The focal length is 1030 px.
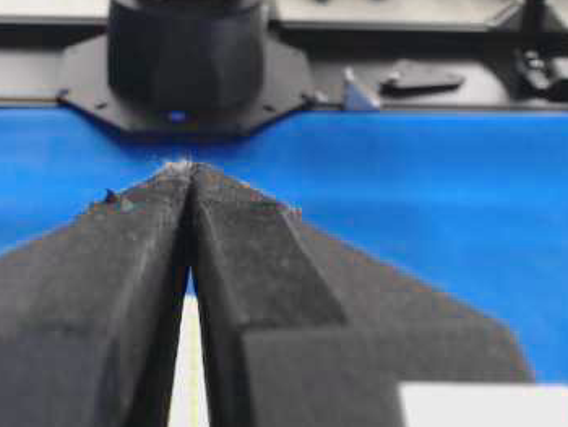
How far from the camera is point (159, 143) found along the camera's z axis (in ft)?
2.422

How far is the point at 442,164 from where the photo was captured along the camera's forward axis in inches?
29.51

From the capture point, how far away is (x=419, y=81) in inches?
33.51

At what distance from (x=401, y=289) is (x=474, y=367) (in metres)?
0.016

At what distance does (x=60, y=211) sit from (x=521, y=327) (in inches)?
22.86

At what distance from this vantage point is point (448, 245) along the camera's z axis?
0.463 feet

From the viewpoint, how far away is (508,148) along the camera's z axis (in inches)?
29.92

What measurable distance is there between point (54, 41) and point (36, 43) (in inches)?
0.63

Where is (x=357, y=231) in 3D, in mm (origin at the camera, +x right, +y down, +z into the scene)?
(47, 11, 678)

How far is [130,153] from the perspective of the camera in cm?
73.6

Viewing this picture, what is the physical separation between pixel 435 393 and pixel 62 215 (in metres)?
0.629

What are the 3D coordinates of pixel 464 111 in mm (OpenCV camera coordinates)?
(136, -77, 792)

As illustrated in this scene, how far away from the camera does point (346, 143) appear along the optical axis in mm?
758

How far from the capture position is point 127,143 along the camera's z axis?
745mm

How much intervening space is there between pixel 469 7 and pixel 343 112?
242.0 cm

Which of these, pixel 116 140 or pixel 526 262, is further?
pixel 116 140

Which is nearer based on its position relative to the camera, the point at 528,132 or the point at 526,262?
the point at 526,262

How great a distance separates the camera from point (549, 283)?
0.111 meters

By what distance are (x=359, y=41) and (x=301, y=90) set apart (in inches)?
5.35

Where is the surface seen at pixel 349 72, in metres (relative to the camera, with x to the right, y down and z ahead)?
(0.054, -0.115, 0.847)
